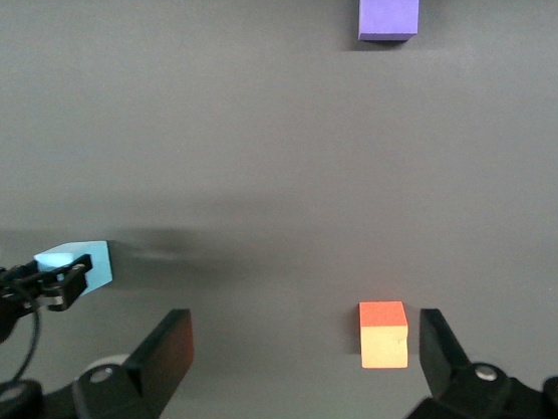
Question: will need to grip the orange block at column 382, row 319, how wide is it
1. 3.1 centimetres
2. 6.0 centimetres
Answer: 2

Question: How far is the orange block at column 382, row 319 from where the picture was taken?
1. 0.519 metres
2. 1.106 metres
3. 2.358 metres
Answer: 1

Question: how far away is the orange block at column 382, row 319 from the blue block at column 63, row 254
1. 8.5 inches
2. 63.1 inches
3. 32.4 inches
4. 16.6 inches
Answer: 4

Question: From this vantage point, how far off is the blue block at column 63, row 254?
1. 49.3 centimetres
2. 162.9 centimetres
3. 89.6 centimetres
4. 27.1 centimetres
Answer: 1

